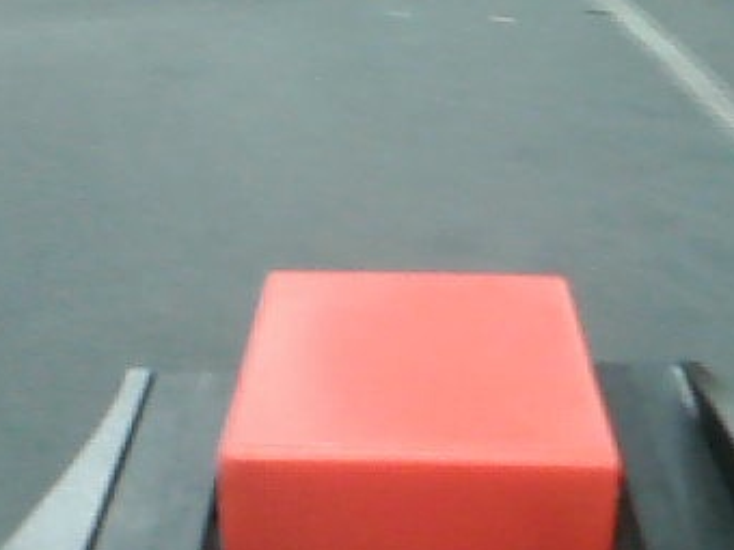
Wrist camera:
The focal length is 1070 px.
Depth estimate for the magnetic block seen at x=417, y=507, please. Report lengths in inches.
3.7 inches.

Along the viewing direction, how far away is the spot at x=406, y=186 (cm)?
66.3 centimetres.

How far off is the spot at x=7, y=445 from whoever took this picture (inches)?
18.5 inches.

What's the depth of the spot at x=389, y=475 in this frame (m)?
0.092 metres.

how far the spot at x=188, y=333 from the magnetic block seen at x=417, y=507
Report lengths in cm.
45.3 centimetres.

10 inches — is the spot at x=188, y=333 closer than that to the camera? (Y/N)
N.

